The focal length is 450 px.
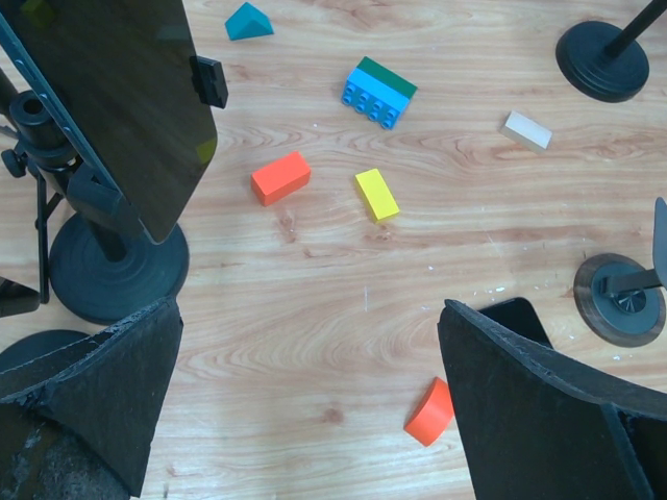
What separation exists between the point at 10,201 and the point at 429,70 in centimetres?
44.2

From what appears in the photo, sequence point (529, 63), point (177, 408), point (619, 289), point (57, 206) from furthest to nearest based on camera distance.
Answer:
point (529, 63) → point (619, 289) → point (57, 206) → point (177, 408)

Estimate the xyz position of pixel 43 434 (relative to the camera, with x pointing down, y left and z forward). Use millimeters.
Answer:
(30, 47, 70)

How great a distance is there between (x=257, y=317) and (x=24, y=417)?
32.1 centimetres

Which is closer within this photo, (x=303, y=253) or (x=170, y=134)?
(x=170, y=134)

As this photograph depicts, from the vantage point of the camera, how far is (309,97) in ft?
1.54

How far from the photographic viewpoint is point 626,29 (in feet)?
1.69

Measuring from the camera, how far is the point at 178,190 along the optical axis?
0.21 m

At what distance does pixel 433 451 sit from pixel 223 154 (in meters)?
0.33

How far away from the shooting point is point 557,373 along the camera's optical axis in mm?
88

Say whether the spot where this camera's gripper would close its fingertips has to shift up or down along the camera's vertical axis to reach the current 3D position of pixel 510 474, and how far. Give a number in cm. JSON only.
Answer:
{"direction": "down", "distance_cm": 3.0}

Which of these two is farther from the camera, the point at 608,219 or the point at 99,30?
the point at 608,219

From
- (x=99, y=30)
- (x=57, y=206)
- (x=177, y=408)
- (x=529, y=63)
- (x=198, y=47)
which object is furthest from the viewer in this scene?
(x=529, y=63)

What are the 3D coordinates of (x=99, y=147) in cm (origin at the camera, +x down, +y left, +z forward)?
(-3.6, 8.1, 15.2)

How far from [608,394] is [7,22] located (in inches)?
5.97

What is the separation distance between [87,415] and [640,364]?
0.49 m

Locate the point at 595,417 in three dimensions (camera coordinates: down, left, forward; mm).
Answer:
(26, -41, 71)

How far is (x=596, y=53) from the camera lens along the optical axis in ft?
1.79

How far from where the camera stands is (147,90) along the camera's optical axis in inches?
6.62

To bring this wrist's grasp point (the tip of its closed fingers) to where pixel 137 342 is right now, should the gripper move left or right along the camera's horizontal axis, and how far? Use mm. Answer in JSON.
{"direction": "left", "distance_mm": 40}

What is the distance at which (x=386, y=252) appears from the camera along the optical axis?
1.398 ft

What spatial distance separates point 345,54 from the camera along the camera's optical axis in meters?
0.50

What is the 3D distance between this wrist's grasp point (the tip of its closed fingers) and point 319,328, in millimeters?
246

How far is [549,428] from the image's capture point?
84 mm

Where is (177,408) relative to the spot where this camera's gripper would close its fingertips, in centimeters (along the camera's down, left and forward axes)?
(10.7, 11.5, 19.9)

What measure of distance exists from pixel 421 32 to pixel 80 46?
478mm

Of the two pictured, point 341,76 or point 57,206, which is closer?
point 57,206
